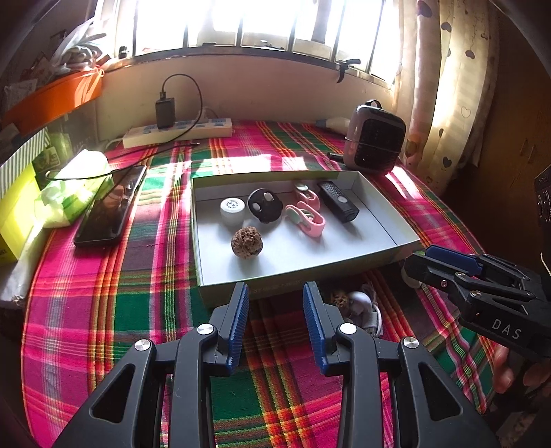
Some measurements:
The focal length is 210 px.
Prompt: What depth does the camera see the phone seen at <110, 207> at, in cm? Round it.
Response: 23 cm

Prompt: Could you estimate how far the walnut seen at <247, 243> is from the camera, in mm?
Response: 185 mm

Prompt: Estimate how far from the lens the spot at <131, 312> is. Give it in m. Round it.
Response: 0.15 m

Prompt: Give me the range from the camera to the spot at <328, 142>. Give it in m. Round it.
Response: 0.49 m

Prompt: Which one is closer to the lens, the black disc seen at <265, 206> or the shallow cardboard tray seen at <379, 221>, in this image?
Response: the black disc

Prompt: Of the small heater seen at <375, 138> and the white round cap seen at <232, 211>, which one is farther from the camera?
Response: the small heater

